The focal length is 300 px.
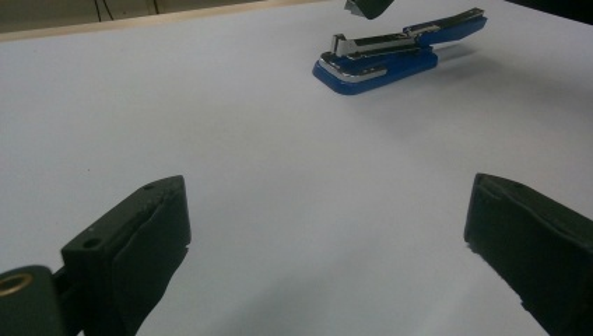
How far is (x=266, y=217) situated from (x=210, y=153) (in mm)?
65

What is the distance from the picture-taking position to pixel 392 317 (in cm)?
13.5

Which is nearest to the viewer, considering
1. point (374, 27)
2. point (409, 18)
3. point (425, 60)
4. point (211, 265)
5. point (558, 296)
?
point (558, 296)

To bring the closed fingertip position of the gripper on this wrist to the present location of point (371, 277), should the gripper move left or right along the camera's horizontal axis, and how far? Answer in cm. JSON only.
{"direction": "right", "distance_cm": 2.6}

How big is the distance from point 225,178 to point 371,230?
0.301 feet

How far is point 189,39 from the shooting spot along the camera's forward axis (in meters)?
0.329

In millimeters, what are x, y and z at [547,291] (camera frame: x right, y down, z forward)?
(56, 28, 67)

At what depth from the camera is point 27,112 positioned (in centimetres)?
22.1

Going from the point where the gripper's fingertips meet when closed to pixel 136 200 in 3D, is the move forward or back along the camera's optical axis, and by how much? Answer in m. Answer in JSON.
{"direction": "back", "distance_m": 0.038}

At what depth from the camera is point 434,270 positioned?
0.153m

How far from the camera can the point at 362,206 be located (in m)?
0.179

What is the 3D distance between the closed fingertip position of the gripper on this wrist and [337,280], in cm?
5.9

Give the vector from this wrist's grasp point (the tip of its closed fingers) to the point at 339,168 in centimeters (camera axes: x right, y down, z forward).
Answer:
(1.8, -0.6, 8.8)

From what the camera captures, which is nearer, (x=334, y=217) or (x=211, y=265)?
(x=211, y=265)

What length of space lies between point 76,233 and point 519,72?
420 millimetres

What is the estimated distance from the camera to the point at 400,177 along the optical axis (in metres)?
0.198

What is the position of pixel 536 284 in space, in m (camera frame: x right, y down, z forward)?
(0.056, 0.027, 0.070)

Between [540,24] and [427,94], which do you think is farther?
[540,24]

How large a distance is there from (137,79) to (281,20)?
0.208 meters

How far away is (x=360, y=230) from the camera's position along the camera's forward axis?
16.7cm

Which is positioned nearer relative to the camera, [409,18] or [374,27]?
[374,27]

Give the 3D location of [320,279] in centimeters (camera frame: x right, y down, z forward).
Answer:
(1.2, 5.4, 14.6)

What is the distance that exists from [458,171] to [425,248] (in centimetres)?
7.4

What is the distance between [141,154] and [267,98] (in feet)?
0.357

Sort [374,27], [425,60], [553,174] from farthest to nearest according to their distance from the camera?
[374,27], [425,60], [553,174]

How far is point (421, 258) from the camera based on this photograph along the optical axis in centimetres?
15.7

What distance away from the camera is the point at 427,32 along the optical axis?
303 millimetres
